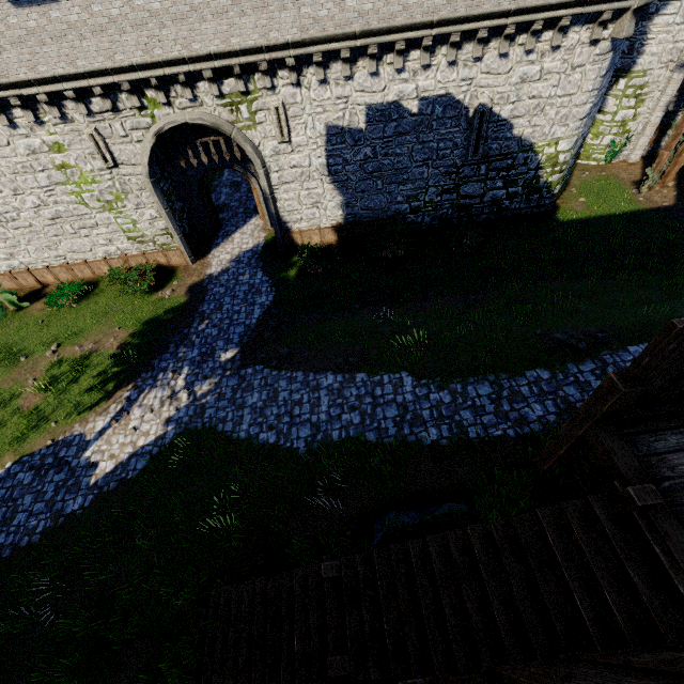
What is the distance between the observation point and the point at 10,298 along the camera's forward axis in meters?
16.8

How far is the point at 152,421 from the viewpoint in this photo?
487 inches

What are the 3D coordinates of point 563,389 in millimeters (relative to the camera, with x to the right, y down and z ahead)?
(6099, 1308, 9406)

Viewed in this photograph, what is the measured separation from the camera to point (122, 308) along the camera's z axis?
54.4 feet

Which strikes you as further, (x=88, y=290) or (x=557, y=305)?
(x=88, y=290)

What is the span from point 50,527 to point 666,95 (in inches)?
1295

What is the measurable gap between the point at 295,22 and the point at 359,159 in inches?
207

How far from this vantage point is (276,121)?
13.8 meters

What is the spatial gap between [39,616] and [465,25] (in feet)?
73.0

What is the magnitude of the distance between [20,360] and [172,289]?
6907 mm

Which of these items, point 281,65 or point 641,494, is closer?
point 641,494

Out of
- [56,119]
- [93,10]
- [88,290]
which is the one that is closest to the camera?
[93,10]

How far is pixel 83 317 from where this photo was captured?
1641cm

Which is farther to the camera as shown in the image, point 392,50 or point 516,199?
point 516,199

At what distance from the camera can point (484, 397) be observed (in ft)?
32.6

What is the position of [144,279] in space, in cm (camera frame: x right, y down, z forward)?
(-969, -307, 1681)

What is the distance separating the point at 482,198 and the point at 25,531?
22457 mm

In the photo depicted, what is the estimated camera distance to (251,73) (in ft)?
41.6

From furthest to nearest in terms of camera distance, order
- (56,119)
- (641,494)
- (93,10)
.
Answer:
(56,119) > (93,10) > (641,494)

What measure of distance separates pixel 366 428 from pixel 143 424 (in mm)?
8106

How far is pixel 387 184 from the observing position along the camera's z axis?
648 inches

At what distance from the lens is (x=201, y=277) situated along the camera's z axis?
57.7 ft

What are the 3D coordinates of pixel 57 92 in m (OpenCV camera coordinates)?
(-10.40, -9.12, 12.49)
